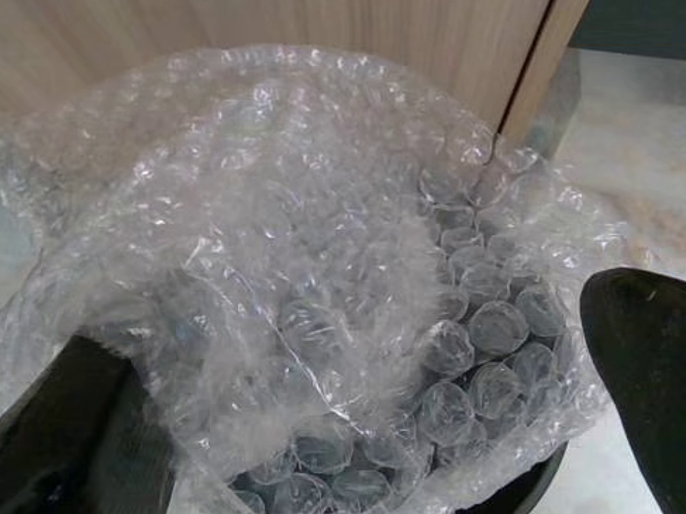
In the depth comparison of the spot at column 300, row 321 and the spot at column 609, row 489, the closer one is the spot at column 300, row 321.
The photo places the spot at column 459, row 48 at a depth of 0.345 metres.
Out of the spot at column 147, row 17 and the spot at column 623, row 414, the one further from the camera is the spot at column 147, row 17.
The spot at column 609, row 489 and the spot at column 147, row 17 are 0.648 metres apart.
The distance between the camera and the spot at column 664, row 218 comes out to 0.755 metres.
